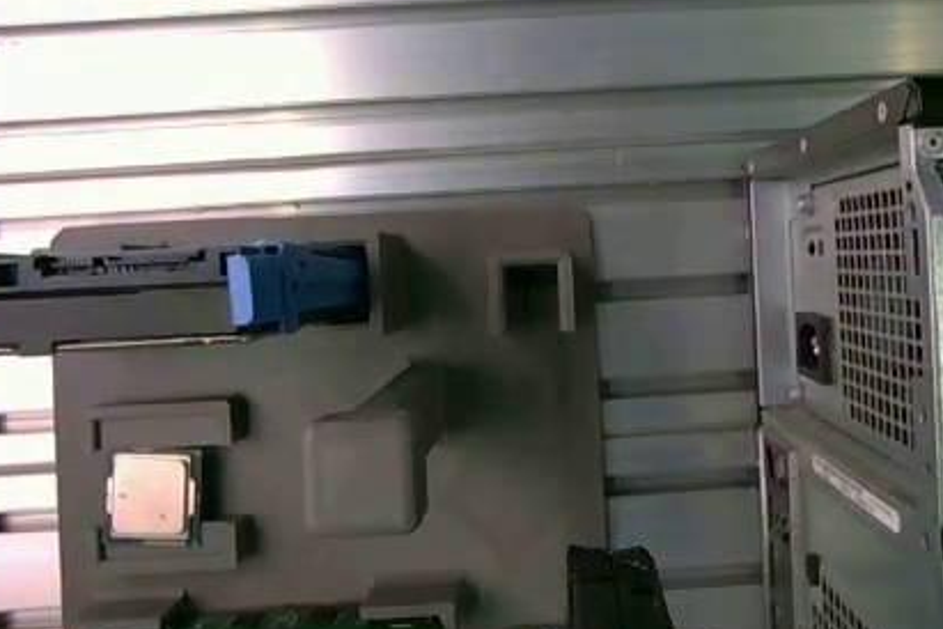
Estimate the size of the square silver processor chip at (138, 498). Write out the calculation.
True size ≈ 3.5 cm
Opposite edges: (106, 498), (198, 498)
Apparent size = 198 - 106 = 92 px
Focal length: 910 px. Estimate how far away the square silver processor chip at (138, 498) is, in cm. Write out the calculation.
Distance = focal length * true size / apparent size = 910 * 3.5 / 92 = 34.6 cm
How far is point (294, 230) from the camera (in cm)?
36.6
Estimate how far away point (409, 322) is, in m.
0.37
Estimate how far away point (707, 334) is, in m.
0.37
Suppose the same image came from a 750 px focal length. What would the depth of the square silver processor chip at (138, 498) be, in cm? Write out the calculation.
Distance = focal length * true size / apparent size = 750 * 3.5 / 92 = 28.5 cm
